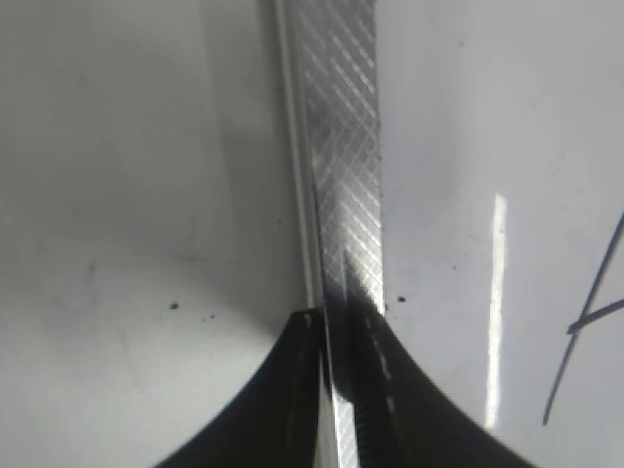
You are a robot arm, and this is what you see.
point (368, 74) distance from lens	9.6cm
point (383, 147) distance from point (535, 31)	4.0cm
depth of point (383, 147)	10.6cm
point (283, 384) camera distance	8.7cm
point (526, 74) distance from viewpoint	10.9cm
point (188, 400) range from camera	12.3cm
